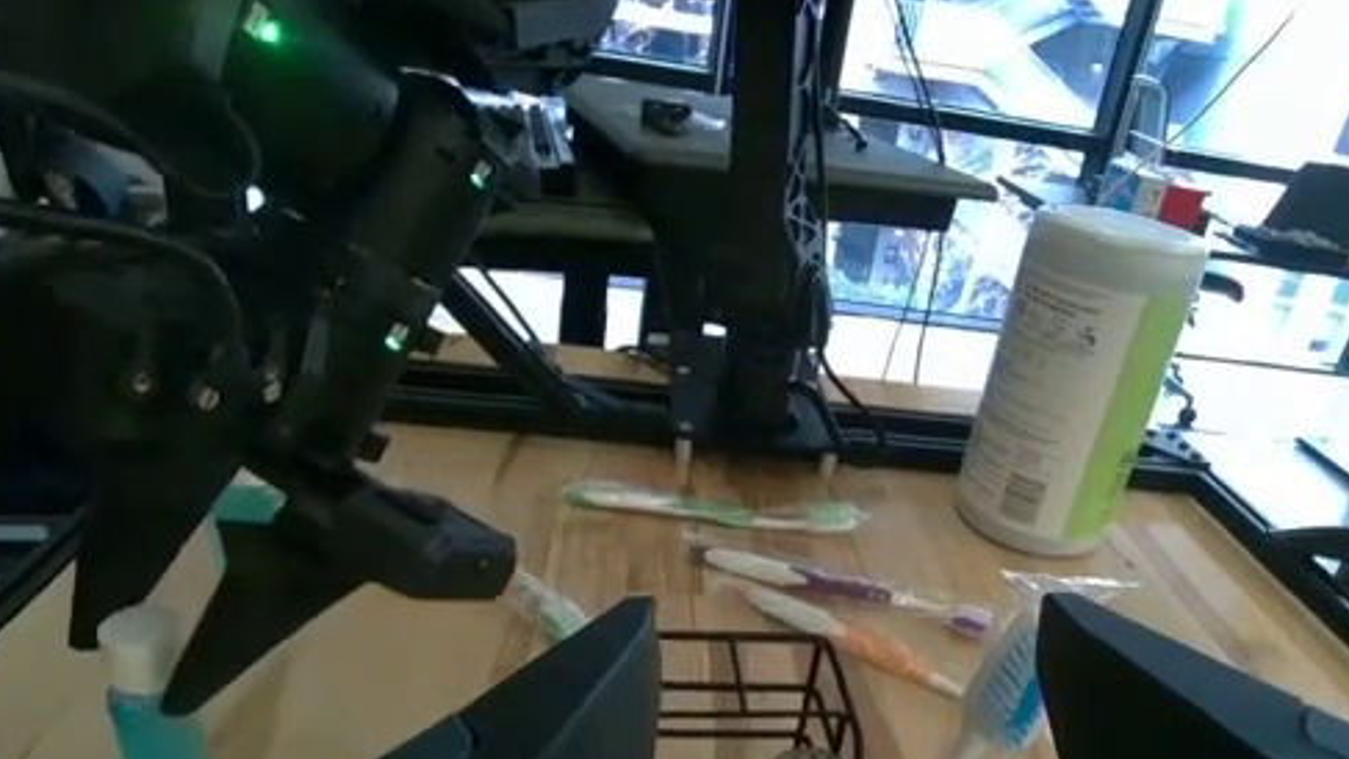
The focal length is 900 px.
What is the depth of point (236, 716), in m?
0.377
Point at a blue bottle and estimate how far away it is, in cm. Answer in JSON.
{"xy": [162, 740], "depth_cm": 29.8}
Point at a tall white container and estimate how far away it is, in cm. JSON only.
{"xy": [1109, 275], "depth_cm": 52.4}
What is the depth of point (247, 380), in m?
0.246
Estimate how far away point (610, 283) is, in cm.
108.7
